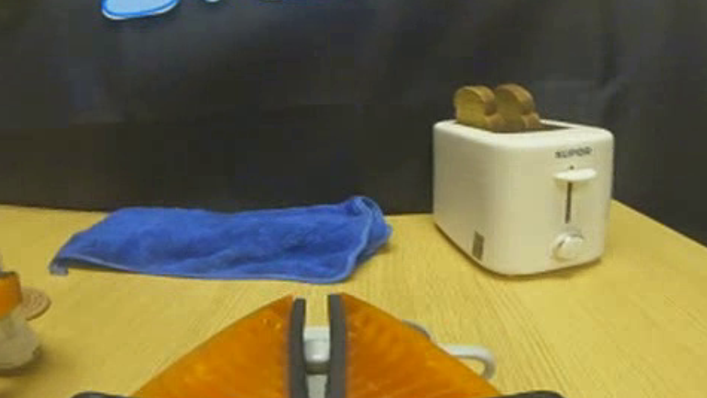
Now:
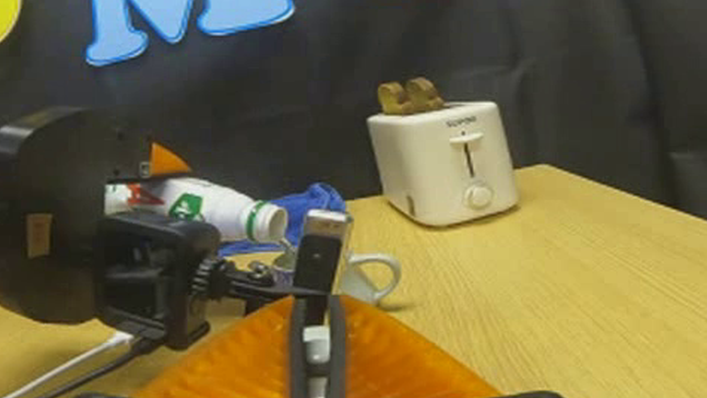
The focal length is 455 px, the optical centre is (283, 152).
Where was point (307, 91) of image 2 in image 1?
[369, 82]
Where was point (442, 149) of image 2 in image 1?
[541, 185]
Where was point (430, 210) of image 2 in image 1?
[506, 257]
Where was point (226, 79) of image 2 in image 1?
[268, 53]
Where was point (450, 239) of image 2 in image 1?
[521, 293]
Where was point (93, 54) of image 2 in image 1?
[111, 5]
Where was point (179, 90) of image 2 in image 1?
[208, 58]
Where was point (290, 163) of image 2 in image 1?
[329, 165]
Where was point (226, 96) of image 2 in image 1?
[270, 74]
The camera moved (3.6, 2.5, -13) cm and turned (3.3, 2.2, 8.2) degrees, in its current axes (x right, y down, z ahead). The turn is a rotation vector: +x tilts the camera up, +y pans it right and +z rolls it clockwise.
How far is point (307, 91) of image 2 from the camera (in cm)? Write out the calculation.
Match in image 1: (369, 82)
Lens distortion: too large to triangulate
Estimated depth: about 67.1 cm
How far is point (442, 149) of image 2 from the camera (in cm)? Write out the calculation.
Match in image 1: (541, 185)
Lens distortion: too large to triangulate
Estimated depth: about 47.8 cm
